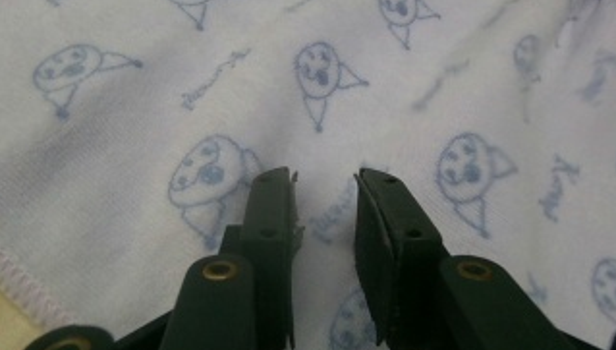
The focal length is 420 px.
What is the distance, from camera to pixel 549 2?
185 mm

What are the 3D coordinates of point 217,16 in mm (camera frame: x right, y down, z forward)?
(-30, -52, 136)

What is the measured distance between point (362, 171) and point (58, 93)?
7.4 cm

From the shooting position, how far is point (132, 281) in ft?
0.274

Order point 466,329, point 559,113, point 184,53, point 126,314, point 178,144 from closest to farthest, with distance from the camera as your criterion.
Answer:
1. point 466,329
2. point 126,314
3. point 178,144
4. point 184,53
5. point 559,113

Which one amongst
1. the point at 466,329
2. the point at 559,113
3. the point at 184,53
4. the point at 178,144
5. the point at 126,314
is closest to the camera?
the point at 466,329

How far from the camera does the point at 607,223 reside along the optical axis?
12.2cm

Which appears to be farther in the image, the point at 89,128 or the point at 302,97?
the point at 302,97

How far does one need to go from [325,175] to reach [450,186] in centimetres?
3.4

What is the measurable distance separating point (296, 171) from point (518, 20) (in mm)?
128

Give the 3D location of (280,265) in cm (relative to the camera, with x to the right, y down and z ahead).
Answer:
(-0.5, 1.6, 7.4)

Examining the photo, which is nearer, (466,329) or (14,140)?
(466,329)

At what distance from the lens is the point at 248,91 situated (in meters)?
0.117

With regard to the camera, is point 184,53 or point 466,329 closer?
point 466,329

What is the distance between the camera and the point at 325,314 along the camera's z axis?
0.091 meters

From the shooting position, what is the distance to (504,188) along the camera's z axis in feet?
0.391

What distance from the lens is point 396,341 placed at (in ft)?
0.255

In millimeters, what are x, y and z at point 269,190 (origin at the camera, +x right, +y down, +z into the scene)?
(-8, 3, 90)

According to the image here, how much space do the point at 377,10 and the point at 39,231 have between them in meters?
0.135

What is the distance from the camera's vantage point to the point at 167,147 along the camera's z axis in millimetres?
99

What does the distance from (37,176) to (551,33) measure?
0.193 m

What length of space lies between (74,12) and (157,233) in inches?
2.92

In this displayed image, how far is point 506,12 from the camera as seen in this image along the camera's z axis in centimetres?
17.7
